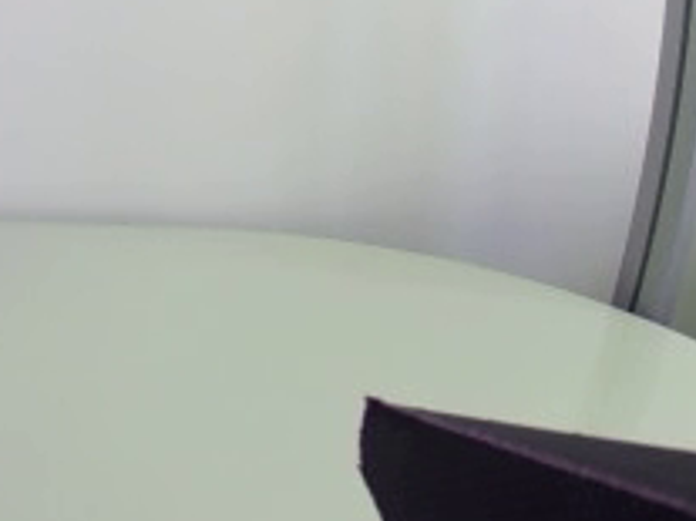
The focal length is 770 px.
How far does the spot at (364,189) lie from the point of view of this shot? Tell me briefly.
=> Estimated at 85.6 cm.
Give an estimate of the distance between the spot at (566,257) and the spot at (428,512). Tell me briefly.
=> Roughly 92.6 cm in a straight line.
quick q: the spot at (616,374) farther from cam than the spot at (566,257)?
=> no
